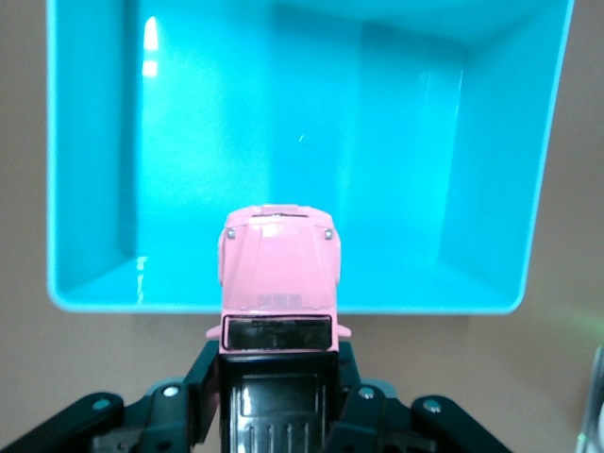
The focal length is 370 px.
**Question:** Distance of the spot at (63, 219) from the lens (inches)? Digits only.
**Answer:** 8.3

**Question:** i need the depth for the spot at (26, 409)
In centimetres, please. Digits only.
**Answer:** 30.4

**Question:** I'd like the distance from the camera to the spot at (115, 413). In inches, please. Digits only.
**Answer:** 4.2

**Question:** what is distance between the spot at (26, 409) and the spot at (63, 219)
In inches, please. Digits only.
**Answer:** 8.0

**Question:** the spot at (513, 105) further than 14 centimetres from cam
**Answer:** Yes.

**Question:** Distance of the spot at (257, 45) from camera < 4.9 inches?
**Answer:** No.

